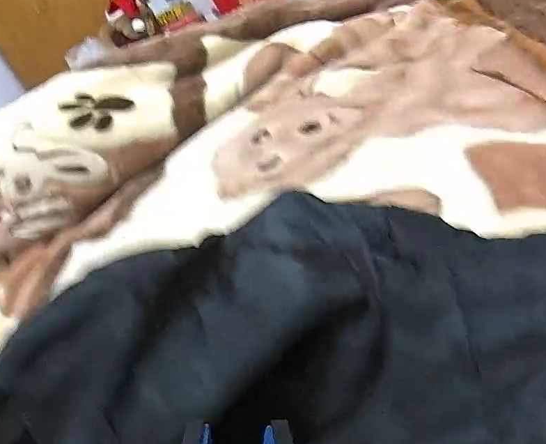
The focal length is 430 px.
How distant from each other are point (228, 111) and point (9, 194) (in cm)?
40.4

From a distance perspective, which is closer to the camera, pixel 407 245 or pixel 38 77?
pixel 407 245

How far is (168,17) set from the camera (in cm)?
225.7

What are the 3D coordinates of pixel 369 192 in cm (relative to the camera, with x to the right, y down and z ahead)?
(9.5, -3.2, 42.0)

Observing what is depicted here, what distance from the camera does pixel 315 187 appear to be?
18.36 inches

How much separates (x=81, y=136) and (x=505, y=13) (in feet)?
2.504

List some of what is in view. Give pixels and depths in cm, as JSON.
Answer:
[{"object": "brown-and-cream blanket", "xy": [446, 152], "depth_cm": 41.7}]

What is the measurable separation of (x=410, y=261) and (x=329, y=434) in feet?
0.361

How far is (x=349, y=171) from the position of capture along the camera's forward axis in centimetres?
46.2

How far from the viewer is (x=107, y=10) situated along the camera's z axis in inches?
72.24

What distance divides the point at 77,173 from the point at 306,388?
0.608 m

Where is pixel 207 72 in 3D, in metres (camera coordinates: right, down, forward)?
(-0.125, -0.311, 0.835)

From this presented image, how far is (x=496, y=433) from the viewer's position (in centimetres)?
15.8

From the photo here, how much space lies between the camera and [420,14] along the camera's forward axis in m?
0.749

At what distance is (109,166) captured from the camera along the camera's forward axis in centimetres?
68.4

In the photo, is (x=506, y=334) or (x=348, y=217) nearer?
(x=506, y=334)

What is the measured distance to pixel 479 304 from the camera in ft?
0.657

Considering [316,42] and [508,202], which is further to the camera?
[316,42]
